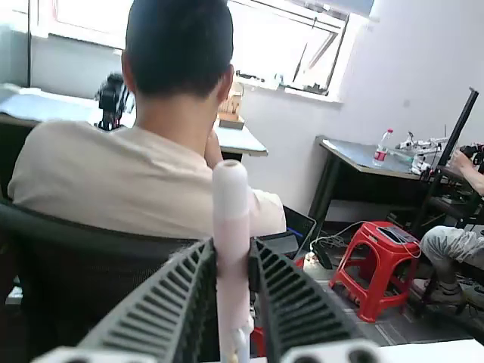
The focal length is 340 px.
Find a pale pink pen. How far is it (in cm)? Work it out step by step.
Position in the image: (236, 252)
Endpoints: (217, 262), (247, 261)
Size in pixels = √((247 − 217)² + (262 − 261)²) = 30 px
True size ≈ 1.1 cm
Depth = focal length × true size / size in pixels = 340 × 1.1 / 30 = 12.5 cm
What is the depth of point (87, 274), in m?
0.461
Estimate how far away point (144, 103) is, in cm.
50.4
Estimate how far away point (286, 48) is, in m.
2.131
